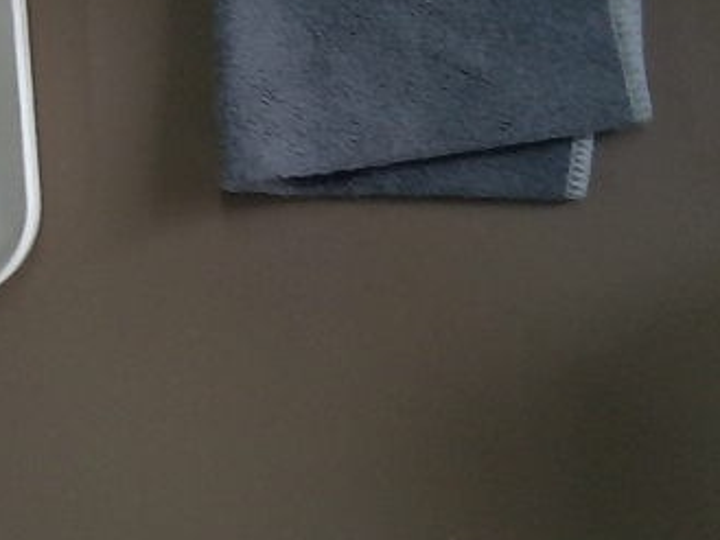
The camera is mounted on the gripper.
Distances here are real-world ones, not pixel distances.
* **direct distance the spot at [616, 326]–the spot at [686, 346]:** 0.02 m
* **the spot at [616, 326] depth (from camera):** 0.32 m
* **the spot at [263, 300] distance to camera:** 0.34 m
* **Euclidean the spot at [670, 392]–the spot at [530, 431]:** 0.05 m
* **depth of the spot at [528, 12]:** 0.30 m
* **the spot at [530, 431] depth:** 0.33 m
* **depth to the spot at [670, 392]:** 0.32 m
